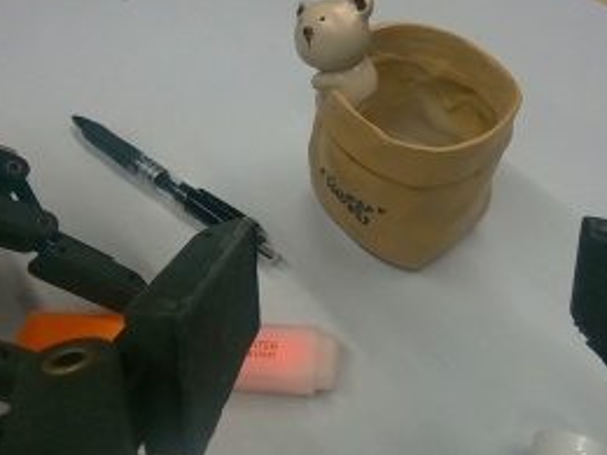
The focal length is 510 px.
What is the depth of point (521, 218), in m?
0.249
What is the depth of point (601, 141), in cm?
28.5
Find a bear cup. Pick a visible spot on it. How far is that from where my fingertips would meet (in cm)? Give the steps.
Where the fingertips would meet: pixel (409, 259), depth: about 11.2 cm
Bear cup: pixel (407, 152), depth: about 17.0 cm
Ahead = object depth - fingertip depth = 17.0 - 11.2 = 5.8 cm
Right of the fingertips: about 0.4 cm
Down from the fingertips: about -3.2 cm
Distance = sqrt(ahead^2 + right^2 + down^2) = sqrt(5.8^2 + 0.4^2 + (-3.2)^2) = 6.6 cm
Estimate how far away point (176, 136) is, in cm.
27.7
